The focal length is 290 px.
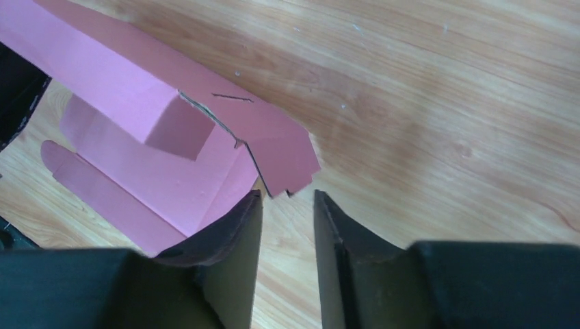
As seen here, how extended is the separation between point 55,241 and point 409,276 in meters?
0.37

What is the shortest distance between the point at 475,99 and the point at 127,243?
277 mm

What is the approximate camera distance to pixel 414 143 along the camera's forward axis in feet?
0.50

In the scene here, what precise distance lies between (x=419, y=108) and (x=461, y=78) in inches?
0.88

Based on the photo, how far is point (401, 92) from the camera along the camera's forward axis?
0.15m

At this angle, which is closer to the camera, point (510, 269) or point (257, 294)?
point (510, 269)

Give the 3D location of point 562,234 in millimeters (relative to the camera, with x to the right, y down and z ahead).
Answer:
(129, 34, 136)

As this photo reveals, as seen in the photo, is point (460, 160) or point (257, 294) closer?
point (460, 160)

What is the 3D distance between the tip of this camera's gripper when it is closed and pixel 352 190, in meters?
0.05

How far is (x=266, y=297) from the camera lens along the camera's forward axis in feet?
0.69

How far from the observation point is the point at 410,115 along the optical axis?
150 mm

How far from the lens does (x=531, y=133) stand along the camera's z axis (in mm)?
133

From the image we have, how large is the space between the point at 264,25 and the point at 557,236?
0.18 m

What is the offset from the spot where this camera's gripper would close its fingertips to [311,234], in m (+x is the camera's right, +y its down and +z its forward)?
(0.021, 0.027, 0.037)

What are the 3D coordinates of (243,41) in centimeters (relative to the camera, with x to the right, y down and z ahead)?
(-2.6, -7.3, 17.6)

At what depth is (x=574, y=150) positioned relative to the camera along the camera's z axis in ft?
0.42

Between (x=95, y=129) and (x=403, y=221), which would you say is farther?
(x=95, y=129)

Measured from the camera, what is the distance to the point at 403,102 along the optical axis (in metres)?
0.15

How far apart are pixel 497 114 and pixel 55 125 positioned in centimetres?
32.9

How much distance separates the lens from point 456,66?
13.8 cm

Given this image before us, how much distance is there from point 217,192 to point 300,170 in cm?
6.8

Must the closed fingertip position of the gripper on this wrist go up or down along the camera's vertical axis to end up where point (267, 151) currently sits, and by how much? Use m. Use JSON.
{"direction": "up", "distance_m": 0.023}

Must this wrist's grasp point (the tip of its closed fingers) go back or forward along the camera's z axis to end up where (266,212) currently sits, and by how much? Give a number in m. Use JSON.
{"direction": "forward", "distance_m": 0.046}

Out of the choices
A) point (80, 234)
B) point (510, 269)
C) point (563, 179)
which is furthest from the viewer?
point (80, 234)

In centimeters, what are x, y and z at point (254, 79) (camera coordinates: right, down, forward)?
(-2.0, -5.0, 17.8)

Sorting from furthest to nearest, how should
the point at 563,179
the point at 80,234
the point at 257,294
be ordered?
1. the point at 80,234
2. the point at 257,294
3. the point at 563,179

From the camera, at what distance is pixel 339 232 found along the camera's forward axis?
89mm
